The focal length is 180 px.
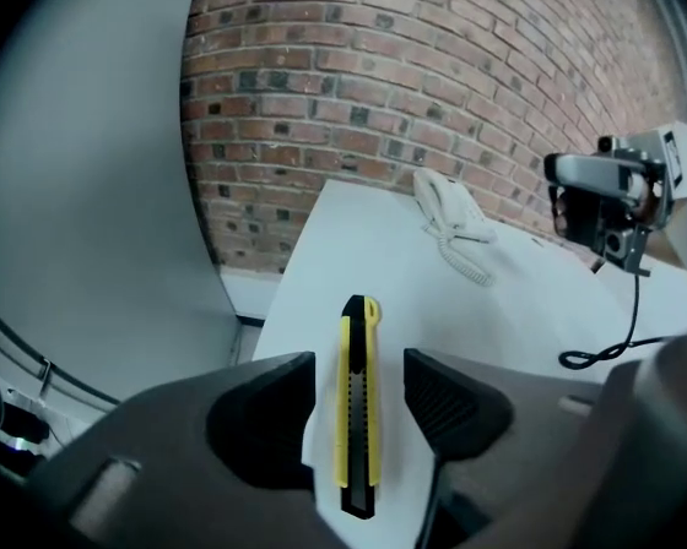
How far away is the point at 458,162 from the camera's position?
39.0 centimetres

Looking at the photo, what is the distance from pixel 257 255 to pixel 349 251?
515 mm

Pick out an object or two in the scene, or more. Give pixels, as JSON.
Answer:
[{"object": "utility knife", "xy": [357, 425]}]

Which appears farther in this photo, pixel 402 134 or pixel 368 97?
pixel 402 134

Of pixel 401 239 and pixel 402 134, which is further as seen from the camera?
pixel 402 134

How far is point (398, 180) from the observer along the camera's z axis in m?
0.444

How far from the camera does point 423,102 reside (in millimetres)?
300

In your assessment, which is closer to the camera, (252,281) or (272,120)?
(272,120)

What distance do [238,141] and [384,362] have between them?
0.561 metres

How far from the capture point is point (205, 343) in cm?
56.6

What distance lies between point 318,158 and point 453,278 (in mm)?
412

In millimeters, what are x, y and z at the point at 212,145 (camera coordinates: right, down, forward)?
(-357, -335, 377)

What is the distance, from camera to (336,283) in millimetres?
202

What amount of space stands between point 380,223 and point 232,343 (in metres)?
0.869

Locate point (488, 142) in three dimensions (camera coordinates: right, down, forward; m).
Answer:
(0.384, -0.352, 0.337)

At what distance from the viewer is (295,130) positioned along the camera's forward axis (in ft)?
1.203

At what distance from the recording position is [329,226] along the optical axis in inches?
11.14

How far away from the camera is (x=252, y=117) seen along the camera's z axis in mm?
337
